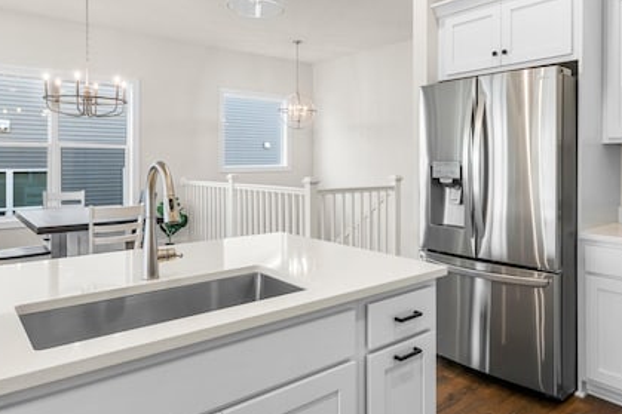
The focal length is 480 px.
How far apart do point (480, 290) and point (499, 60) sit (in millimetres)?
1378

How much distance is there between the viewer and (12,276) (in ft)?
5.16

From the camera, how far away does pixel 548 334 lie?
7.88 feet

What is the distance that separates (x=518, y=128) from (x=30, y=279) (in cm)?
225

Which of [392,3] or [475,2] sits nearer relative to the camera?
[475,2]

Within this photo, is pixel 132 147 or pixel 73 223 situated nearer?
pixel 73 223

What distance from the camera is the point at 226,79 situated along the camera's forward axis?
6913 millimetres

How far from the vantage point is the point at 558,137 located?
231 centimetres

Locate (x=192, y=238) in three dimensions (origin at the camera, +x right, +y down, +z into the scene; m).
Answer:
(-1.51, 0.39, 6.38)

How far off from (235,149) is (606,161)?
535cm

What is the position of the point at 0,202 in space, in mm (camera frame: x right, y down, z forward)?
(-3306, -65, 5506)

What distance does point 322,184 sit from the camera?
7925 millimetres

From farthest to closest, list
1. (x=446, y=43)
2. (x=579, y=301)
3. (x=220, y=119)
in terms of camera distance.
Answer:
(x=220, y=119)
(x=446, y=43)
(x=579, y=301)

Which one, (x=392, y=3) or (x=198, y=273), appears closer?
(x=198, y=273)

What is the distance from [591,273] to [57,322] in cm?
242

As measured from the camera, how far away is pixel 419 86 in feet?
10.2

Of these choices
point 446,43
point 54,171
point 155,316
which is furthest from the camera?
point 54,171

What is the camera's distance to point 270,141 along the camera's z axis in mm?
7556

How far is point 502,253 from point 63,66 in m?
5.33

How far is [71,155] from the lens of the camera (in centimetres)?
590

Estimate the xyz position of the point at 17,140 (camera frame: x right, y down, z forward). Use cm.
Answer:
(-319, -75, 555)

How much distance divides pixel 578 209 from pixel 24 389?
2.49 meters

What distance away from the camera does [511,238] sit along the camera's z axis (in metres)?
2.52
